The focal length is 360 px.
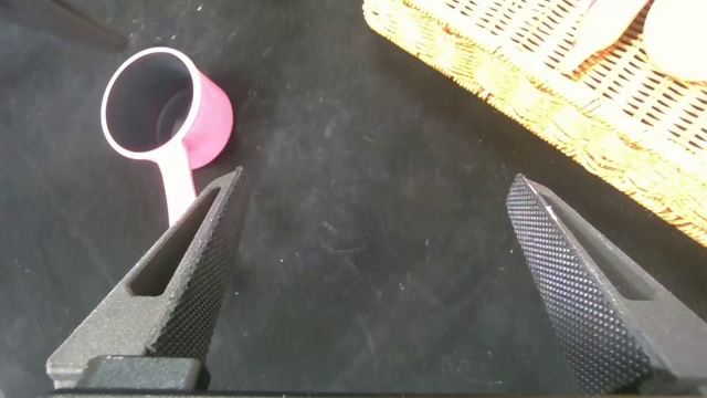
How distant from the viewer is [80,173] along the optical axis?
1.126 ft

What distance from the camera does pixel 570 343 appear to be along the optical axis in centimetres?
8.6

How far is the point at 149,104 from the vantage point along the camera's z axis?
0.32 metres

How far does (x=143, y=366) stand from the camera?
6.4cm

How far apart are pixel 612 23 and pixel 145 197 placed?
37.5 centimetres

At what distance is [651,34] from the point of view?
214 millimetres

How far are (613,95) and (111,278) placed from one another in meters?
0.42

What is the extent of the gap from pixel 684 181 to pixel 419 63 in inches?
7.01

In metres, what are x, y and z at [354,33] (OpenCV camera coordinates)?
(0.002, -0.138, 0.293)

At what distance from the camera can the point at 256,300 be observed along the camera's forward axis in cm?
27.7

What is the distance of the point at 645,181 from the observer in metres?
0.20

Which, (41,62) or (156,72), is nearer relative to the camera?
(156,72)

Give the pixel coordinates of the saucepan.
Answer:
[166,105]

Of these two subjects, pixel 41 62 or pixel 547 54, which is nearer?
pixel 547 54

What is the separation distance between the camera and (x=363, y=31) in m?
0.29

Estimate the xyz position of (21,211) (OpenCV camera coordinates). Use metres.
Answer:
(-0.328, 0.009, 0.353)

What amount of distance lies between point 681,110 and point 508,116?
0.327ft

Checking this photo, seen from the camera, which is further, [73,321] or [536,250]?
[73,321]
